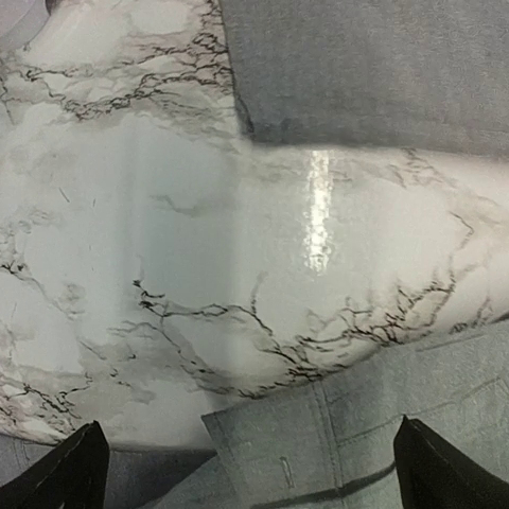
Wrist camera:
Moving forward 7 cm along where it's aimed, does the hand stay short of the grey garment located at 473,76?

yep

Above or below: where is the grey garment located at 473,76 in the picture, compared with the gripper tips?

above

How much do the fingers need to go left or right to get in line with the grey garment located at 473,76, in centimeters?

11.2 cm to the right

